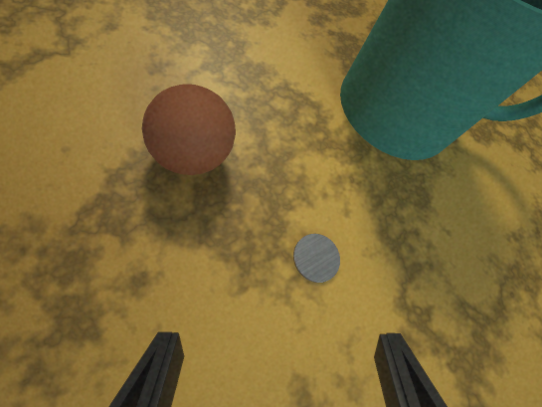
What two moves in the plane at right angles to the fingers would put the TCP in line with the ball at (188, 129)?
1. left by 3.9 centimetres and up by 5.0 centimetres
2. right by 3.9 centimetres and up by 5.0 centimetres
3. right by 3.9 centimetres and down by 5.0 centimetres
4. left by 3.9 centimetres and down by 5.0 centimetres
1
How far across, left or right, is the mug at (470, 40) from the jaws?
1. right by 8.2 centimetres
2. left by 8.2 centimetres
1
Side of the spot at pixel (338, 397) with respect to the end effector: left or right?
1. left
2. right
2
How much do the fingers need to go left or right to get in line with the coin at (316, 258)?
Right by 1.9 centimetres
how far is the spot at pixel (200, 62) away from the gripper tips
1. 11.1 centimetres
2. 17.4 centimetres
2
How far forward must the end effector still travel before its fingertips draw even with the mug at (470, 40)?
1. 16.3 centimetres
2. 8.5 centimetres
2
